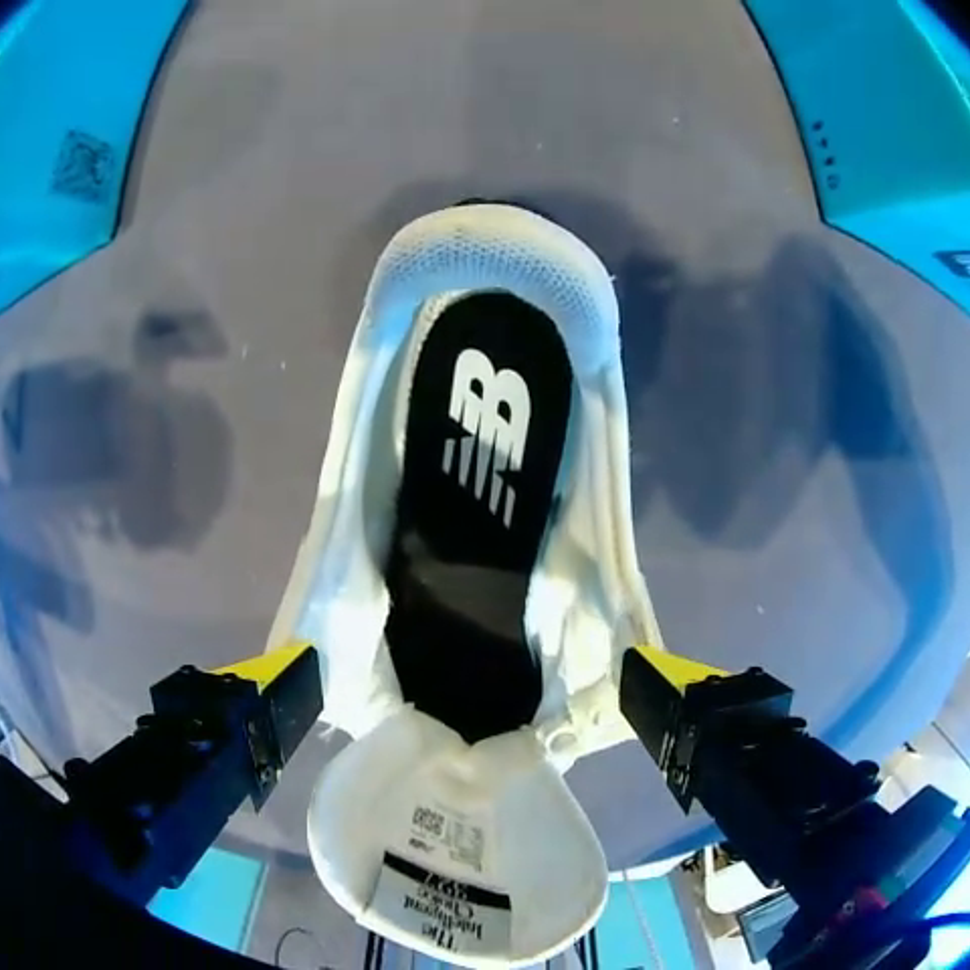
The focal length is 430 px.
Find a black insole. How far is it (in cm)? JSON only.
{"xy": [492, 384], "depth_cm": 13.8}
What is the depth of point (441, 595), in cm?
16.0
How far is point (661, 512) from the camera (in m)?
0.197
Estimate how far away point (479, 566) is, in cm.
15.8
